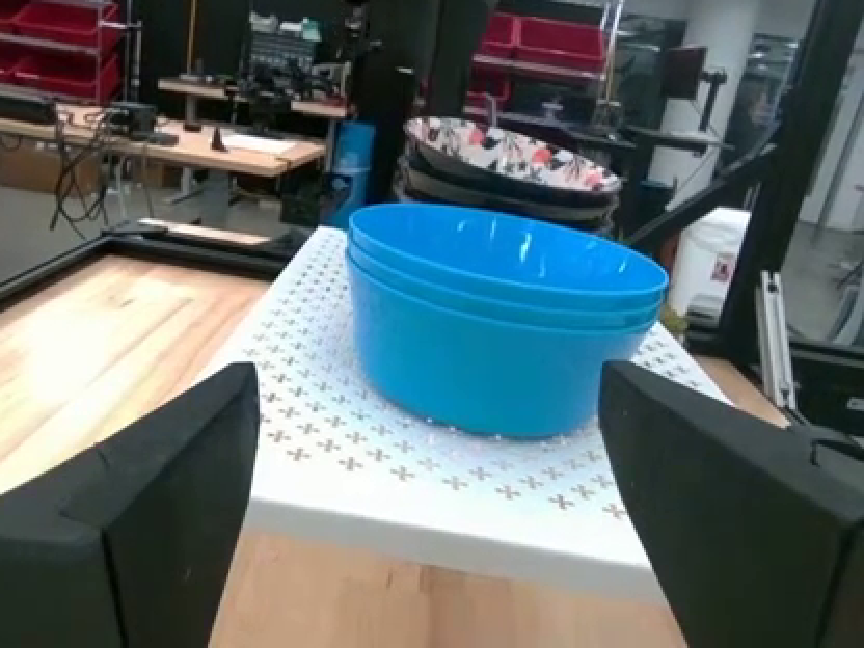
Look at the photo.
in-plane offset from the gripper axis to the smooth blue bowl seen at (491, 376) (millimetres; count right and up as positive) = 28, -50
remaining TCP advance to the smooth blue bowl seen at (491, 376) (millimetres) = 101
